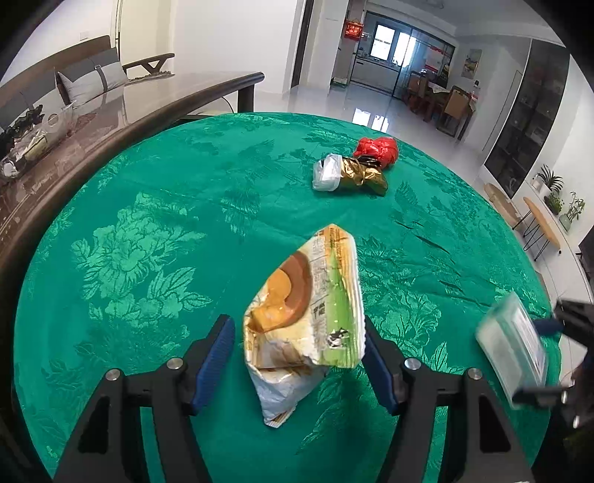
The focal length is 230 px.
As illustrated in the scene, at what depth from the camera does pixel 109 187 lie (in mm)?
188

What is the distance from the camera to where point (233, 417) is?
0.096 meters

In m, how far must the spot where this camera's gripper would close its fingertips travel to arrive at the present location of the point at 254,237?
0.071

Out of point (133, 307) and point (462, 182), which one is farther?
point (462, 182)

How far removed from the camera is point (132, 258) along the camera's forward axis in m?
0.146

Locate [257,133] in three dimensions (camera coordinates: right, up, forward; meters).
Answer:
(-0.053, 0.181, 0.298)

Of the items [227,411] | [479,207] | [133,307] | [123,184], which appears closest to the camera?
[227,411]

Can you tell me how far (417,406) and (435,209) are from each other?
0.849ft

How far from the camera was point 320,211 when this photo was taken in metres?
0.201

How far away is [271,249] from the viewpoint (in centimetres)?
16.7

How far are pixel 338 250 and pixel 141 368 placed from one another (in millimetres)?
130

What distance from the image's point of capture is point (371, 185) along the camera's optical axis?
0.225 meters

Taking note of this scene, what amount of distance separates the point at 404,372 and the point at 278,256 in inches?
4.60

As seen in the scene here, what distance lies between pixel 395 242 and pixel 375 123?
95.72 inches

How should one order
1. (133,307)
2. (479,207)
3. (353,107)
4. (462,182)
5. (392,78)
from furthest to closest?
(392,78) > (353,107) > (462,182) > (479,207) > (133,307)

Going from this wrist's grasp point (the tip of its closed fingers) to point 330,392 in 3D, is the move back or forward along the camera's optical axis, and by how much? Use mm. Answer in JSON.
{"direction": "back", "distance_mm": 20}

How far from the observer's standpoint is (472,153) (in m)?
2.496

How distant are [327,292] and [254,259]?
8.5cm

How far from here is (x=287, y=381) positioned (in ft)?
0.272

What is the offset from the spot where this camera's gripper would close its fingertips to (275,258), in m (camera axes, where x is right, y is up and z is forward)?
(-0.012, 0.034, 0.032)

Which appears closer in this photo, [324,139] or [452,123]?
[324,139]

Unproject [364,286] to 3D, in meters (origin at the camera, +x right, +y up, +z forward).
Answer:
(0.051, -0.021, 0.157)

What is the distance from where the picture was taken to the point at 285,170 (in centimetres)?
24.0

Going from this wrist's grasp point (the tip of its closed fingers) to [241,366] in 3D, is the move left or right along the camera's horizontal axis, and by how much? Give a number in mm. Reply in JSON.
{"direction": "left", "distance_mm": 29}

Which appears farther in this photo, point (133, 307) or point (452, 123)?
point (452, 123)

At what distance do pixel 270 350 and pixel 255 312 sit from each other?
0.019 meters

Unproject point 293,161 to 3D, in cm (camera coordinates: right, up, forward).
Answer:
(0.1, 11.4, 25.6)
